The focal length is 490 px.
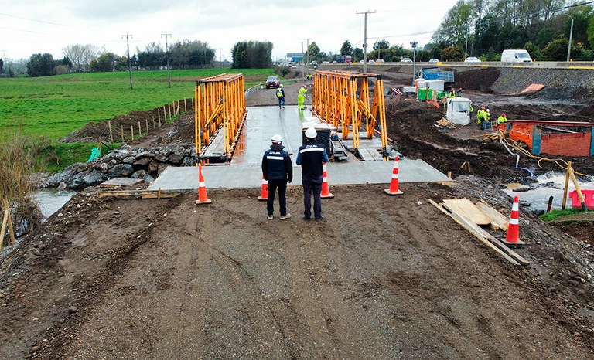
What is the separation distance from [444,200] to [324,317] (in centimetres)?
562

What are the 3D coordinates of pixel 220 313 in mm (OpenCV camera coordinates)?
(-926, 1621, 5906)

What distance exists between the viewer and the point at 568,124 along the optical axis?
1942cm

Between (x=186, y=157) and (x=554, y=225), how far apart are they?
12.3m

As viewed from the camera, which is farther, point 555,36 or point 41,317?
point 555,36

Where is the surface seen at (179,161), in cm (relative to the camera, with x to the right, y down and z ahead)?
(-424, -66, 1759)

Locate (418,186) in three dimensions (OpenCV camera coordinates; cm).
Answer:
(293, 16, 1169)

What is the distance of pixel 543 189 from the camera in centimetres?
1588

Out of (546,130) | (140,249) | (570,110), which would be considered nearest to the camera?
(140,249)

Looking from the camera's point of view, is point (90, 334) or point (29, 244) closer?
point (90, 334)

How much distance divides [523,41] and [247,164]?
73566mm

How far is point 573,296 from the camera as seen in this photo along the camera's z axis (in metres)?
6.58

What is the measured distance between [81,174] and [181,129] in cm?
1195

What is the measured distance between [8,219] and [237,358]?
9.08 metres

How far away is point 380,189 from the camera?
1149 cm

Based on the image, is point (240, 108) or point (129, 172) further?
point (240, 108)

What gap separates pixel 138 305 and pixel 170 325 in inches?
30.5

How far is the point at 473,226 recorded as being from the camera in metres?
8.66

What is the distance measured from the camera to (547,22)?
247 ft

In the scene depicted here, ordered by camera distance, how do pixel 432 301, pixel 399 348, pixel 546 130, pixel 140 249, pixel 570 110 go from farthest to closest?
pixel 570 110 > pixel 546 130 > pixel 140 249 > pixel 432 301 > pixel 399 348

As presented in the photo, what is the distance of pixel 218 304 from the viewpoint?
241 inches

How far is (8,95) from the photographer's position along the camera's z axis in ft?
197

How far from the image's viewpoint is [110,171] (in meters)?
17.2
